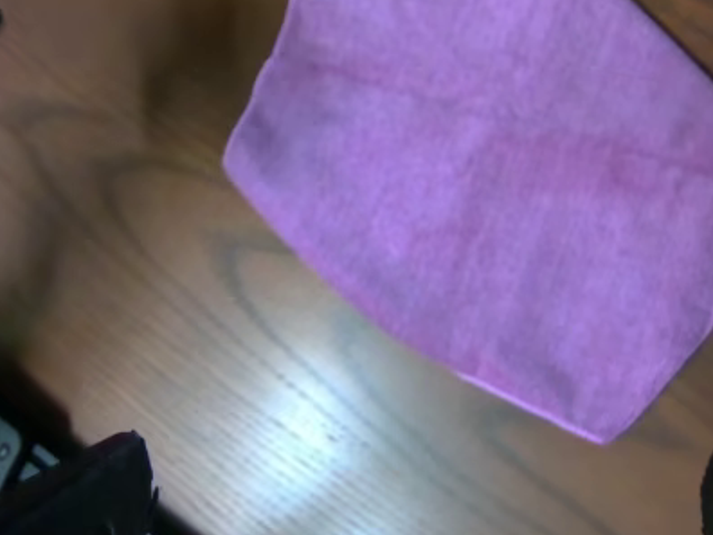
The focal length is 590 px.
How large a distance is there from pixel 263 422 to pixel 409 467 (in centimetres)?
9.5

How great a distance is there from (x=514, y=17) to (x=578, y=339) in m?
0.18

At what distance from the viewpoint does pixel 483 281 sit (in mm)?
320

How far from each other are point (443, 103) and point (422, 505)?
23.1 centimetres

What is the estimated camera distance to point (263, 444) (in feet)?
1.20

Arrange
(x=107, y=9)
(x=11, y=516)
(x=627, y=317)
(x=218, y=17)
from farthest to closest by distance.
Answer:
(x=107, y=9) → (x=218, y=17) → (x=627, y=317) → (x=11, y=516)

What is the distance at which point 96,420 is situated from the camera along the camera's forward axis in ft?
1.35

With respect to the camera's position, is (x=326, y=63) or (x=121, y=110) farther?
(x=121, y=110)

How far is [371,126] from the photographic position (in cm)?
35.2

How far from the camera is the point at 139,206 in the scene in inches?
16.25

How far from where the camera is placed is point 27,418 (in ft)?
1.40

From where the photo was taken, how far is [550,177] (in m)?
0.31

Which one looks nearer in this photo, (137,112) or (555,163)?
(555,163)

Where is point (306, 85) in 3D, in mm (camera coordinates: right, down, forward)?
(-30, -113, 370)

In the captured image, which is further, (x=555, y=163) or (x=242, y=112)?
(x=242, y=112)

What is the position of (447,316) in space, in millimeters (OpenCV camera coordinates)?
(51, 27, 322)

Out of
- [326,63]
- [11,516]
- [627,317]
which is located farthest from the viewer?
[326,63]

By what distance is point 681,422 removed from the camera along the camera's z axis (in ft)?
0.92

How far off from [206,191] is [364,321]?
0.14 meters

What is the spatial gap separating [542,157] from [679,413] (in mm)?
153

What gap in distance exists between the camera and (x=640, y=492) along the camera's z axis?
0.936 ft

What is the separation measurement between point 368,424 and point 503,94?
0.20 metres

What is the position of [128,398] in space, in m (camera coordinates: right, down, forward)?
(-0.148, 0.087, 0.403)
